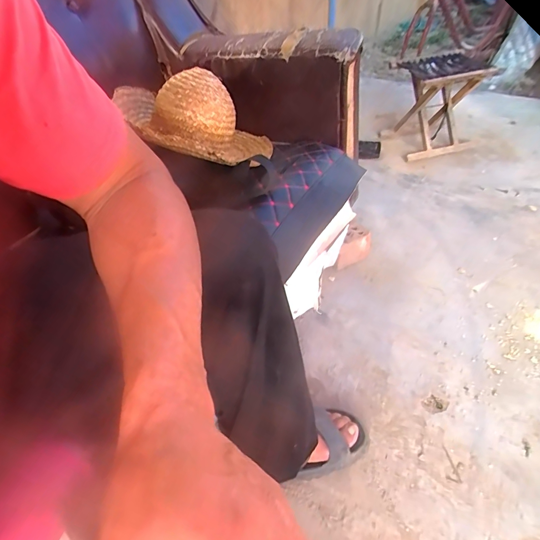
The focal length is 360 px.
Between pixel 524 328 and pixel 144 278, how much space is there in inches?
35.79

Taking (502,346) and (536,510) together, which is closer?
(536,510)

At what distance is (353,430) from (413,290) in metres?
0.438

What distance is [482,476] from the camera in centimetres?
64.7

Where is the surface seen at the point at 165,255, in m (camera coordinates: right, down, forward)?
(-0.080, -0.011, 0.279)

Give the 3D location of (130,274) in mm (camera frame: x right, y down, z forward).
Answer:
(-103, 3, 269)

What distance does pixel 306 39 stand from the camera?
2.777 ft

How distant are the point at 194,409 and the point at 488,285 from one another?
95.1 centimetres

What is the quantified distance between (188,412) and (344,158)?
2.393 feet

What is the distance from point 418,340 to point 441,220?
45.9cm

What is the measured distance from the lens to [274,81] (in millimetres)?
877

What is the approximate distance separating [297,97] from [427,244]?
550mm

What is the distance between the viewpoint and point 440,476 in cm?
65.4

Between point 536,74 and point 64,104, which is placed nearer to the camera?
point 64,104

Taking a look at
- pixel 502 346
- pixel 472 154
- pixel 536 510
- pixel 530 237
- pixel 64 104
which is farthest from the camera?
pixel 472 154

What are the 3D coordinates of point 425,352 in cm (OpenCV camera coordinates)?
(36.0, 19.2, 84.3)

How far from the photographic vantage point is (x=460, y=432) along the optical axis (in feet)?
2.311

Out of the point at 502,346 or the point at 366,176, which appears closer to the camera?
the point at 502,346

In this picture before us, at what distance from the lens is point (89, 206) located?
0.327 m

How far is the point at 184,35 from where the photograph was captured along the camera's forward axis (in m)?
1.027

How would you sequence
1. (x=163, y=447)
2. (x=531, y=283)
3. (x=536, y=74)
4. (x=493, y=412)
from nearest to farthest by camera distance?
(x=163, y=447) < (x=493, y=412) < (x=531, y=283) < (x=536, y=74)

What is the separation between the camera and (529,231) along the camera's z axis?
106.2cm

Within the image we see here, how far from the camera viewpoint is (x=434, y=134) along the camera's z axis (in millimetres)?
1506
